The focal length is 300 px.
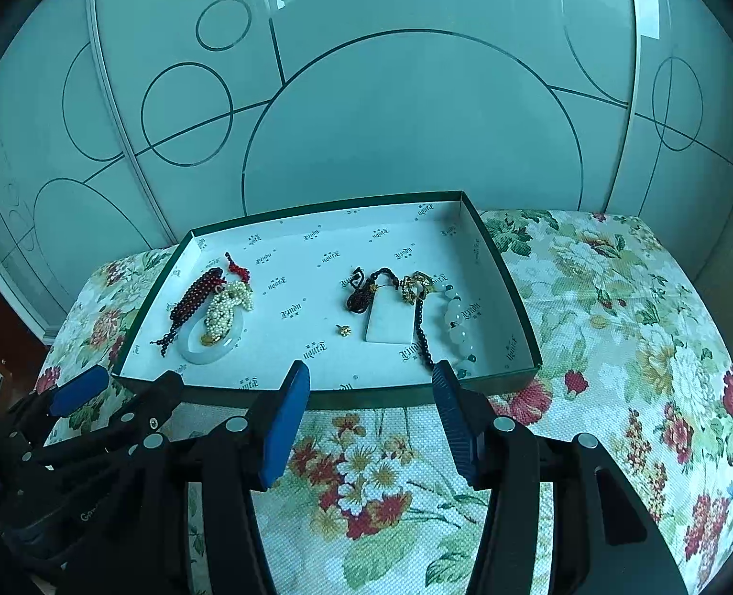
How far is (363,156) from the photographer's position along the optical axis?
1.059 ft

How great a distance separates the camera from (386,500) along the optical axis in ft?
0.464

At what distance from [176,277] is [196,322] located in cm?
7.8

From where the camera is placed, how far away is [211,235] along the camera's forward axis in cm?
32.1

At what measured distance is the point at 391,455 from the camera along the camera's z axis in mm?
160

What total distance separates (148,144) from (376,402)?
1.421ft

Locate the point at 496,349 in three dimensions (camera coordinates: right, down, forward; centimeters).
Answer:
(9.4, 3.8, 19.8)

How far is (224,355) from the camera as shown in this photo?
22.4 cm

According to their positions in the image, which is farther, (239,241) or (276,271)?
(239,241)

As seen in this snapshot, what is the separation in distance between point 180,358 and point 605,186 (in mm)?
587

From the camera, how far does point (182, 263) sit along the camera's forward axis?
0.299 m

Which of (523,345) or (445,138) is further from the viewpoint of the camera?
(445,138)

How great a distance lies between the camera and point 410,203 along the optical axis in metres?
0.298

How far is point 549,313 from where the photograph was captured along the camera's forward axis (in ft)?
0.695

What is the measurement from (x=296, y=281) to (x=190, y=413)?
0.155 m

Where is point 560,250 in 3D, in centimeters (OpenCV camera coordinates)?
(20.5, -4.9, 26.2)

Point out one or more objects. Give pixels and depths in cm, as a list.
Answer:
- white pendant (389, 322): 22.4 cm

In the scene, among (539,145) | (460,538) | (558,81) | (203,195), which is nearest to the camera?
(460,538)
